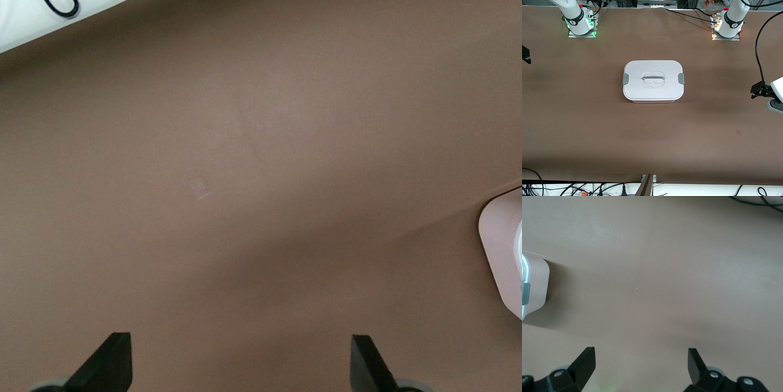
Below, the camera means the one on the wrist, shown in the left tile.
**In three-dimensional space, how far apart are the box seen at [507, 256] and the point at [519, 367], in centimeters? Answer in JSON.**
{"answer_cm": 25.3}

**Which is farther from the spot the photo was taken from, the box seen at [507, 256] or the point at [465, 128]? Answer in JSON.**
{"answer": "point at [465, 128]"}

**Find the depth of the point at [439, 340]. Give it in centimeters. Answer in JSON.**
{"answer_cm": 56.9}

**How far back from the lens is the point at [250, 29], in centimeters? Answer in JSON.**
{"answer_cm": 51.8}

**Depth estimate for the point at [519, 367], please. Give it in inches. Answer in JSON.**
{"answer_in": 22.5}

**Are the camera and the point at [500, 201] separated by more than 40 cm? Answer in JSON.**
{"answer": true}

